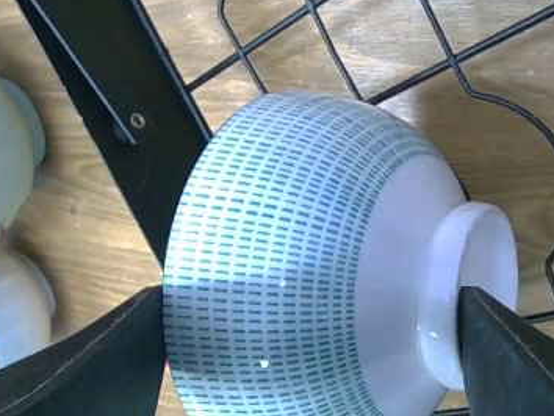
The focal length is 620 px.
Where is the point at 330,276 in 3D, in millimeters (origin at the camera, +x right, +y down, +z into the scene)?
(12, 15, 137)

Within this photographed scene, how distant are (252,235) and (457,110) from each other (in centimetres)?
11.0

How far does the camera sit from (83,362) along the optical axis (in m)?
0.103

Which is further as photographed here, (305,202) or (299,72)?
(299,72)

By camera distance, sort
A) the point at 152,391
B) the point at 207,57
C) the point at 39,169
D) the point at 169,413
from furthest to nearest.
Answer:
the point at 169,413
the point at 39,169
the point at 207,57
the point at 152,391

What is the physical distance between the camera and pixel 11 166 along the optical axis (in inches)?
12.33

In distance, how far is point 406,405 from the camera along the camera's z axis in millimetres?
148

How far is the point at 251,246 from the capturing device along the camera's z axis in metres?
0.137

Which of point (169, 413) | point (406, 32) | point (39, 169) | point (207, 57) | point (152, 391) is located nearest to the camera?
point (152, 391)

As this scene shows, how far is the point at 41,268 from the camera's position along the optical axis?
1.353 feet

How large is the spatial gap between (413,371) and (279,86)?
0.142 metres

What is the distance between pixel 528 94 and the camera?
7.78 inches

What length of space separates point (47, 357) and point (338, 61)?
16.3 cm

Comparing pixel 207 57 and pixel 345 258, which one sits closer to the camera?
pixel 345 258

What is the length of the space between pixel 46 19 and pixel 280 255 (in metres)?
0.127

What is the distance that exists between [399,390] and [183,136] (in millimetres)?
127

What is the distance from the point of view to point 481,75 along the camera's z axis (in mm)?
204

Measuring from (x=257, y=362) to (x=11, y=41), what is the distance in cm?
27.2

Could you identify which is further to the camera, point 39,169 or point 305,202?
point 39,169

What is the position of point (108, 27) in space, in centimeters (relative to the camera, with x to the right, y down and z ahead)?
(-5.9, -6.3, 22.3)

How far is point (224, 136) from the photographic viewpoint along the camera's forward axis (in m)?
0.155

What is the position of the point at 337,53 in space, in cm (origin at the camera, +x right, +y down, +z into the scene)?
(2.3, -5.8, 23.2)

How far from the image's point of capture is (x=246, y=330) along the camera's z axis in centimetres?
13.5
